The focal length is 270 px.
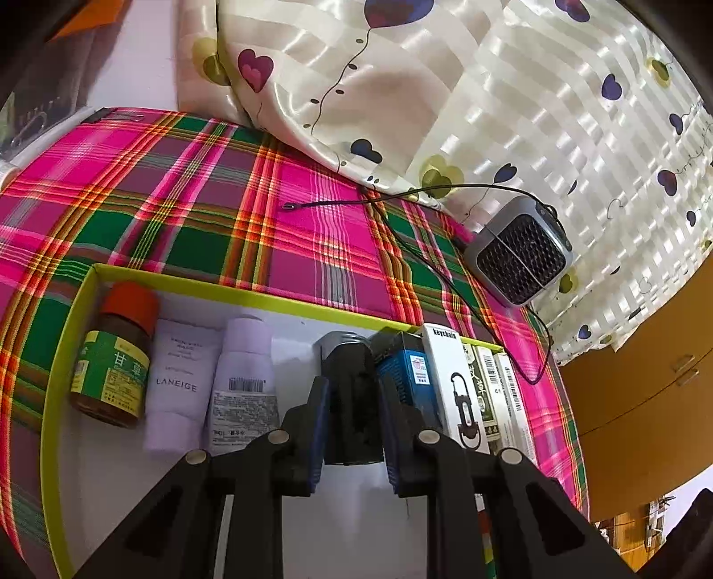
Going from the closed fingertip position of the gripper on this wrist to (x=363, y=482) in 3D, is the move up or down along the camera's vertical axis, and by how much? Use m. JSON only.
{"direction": "down", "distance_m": 0.053}

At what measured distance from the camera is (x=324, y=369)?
137mm

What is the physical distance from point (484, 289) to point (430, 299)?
0.444 ft

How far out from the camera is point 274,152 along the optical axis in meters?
0.26

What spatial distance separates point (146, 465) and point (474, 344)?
21.1 centimetres

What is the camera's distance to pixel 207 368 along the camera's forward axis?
0.10 metres

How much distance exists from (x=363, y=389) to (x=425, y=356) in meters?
0.04

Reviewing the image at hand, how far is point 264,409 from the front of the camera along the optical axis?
106mm

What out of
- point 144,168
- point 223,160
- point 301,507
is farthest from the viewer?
point 223,160

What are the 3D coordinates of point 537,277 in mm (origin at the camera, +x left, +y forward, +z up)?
(-234, 288, 45)

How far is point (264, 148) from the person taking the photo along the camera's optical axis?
0.838 feet

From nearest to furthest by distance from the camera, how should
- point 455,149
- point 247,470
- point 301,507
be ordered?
point 247,470 < point 301,507 < point 455,149

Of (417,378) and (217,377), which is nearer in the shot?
(217,377)

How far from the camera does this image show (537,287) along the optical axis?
295 millimetres

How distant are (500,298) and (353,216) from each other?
224 mm

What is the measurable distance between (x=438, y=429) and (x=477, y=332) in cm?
17.5

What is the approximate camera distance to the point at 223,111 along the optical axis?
0.23 meters

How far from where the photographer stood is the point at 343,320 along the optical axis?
0.456 ft

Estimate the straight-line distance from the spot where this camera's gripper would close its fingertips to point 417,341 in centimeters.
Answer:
4.1

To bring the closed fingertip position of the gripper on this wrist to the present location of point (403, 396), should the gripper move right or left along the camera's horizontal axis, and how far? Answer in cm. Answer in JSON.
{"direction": "right", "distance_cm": 2.4}

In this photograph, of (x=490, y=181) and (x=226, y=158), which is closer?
(x=226, y=158)

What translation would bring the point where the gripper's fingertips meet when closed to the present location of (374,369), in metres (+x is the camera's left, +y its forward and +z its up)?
(-0.011, 0.004, 0.007)

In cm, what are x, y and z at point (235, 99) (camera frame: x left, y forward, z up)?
(13.2, 21.5, 24.0)

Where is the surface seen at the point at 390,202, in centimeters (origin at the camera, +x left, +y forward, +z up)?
(-4.8, 32.7, 14.1)

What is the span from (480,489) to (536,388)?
29.2 centimetres

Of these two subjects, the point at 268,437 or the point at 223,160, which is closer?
the point at 268,437

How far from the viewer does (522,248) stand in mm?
280
